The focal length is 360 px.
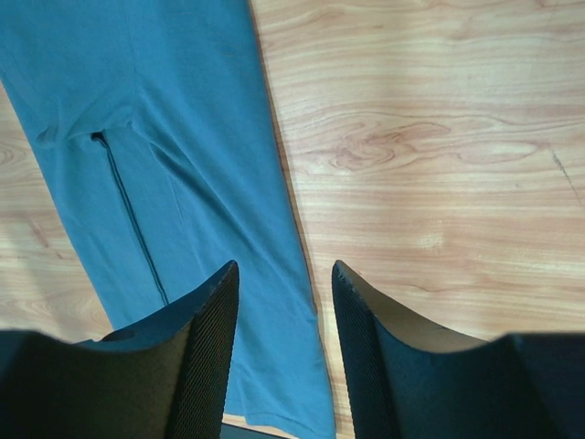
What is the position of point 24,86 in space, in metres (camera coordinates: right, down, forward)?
(-0.229, -0.114, 0.303)

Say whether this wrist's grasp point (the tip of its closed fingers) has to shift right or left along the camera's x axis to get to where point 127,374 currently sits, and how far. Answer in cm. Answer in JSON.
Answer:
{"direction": "left", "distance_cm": 2.1}

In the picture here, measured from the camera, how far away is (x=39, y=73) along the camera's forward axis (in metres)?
0.291

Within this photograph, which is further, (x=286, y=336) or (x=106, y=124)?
(x=286, y=336)

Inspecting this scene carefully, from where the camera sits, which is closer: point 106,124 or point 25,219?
point 106,124

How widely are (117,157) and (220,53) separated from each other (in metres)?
0.146

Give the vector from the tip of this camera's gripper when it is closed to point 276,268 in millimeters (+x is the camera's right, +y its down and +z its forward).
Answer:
(-9, 23, 155)

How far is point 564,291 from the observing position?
0.250 metres

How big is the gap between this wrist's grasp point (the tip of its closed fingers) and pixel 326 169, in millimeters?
131

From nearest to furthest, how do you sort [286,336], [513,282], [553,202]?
[553,202]
[513,282]
[286,336]

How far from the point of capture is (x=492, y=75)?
0.671 feet

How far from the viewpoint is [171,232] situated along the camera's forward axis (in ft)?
1.111

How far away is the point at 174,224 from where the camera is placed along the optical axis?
333mm

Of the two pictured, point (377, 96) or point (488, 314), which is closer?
point (377, 96)

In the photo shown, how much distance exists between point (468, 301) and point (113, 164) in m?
0.325

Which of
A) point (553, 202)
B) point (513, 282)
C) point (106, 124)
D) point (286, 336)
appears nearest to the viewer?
point (553, 202)

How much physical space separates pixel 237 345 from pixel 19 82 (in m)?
0.317

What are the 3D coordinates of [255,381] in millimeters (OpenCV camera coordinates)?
(-37, 183, 394)

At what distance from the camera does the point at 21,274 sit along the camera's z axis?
46.3 cm

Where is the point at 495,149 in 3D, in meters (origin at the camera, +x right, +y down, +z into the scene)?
(0.131, -0.043, 0.222)

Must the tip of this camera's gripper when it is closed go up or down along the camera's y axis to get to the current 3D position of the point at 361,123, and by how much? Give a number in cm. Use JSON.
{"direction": "up", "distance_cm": 8.5}

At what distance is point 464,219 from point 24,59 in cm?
37.1

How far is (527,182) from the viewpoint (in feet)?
0.738

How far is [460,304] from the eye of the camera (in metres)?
0.280

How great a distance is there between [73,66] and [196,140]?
0.118 meters

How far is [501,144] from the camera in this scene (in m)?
0.220

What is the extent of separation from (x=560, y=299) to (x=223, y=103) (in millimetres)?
281
